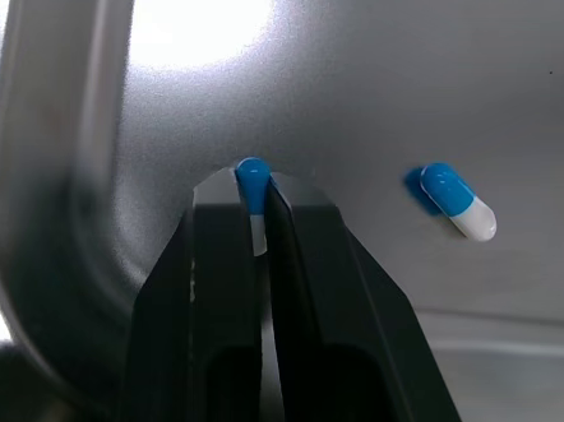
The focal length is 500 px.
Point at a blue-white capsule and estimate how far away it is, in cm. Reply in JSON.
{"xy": [472, 216], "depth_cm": 10.7}
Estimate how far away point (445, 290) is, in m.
0.110
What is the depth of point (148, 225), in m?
0.103
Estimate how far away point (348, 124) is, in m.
0.112
